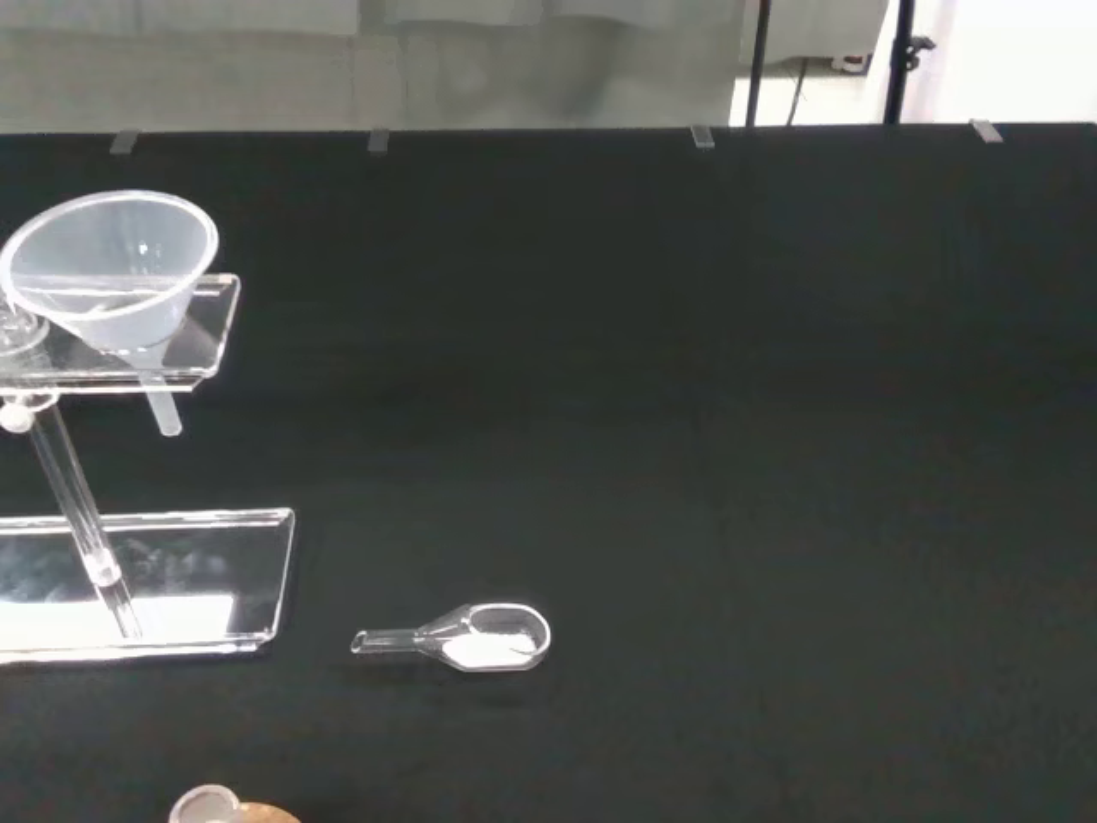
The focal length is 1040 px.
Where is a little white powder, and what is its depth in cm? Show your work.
Position in the image: (489, 645)
Edge pixels: (443, 651), (533, 651)
Span in pixels = 533 - 443 = 90 px
True span ≈ 4.9 cm
Distance = focal length × true span / span in pixels = 1040 × 4.9 / 90 = 56.6 cm
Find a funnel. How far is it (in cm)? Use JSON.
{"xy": [112, 273], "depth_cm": 48.8}
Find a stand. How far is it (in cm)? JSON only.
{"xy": [120, 582], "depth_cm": 59.5}
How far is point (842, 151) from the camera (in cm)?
100.4
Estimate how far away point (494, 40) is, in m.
1.309
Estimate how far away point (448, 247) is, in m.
0.861
